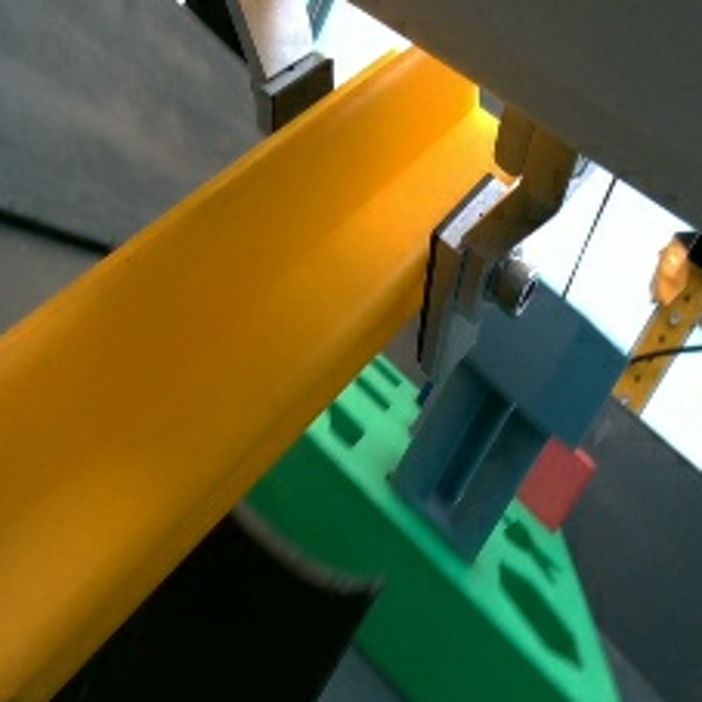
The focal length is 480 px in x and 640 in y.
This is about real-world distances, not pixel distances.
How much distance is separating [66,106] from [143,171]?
6.5 centimetres

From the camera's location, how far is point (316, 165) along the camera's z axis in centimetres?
12.3

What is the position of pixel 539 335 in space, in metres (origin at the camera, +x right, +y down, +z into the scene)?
(0.079, -0.005, 0.203)

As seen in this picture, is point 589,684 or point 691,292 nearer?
point 589,684

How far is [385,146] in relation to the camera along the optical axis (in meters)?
0.129

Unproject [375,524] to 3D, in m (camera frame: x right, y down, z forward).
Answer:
(0.011, 0.059, 0.216)

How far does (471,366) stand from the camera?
0.219 m

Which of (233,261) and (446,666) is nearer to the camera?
(233,261)

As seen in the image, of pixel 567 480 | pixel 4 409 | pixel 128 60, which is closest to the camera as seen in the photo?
pixel 4 409

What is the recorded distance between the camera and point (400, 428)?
31.5 cm

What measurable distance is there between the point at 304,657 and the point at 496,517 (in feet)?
0.431

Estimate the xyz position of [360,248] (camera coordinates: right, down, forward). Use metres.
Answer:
(0.002, -0.019, 0.120)

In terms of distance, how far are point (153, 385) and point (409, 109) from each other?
0.085m

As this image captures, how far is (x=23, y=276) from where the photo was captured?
0.869ft

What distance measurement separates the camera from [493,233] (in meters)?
0.101

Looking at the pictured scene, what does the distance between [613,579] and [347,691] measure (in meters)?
0.363

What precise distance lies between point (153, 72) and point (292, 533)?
0.340 m

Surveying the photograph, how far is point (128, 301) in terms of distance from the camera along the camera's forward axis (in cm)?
10.1

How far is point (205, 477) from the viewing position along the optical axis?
97mm

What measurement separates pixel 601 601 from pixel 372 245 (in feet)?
1.487

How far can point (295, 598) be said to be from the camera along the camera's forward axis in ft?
0.390

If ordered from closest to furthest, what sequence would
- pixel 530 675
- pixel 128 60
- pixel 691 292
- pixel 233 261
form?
pixel 233 261
pixel 530 675
pixel 128 60
pixel 691 292

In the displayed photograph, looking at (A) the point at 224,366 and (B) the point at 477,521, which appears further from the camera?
(B) the point at 477,521
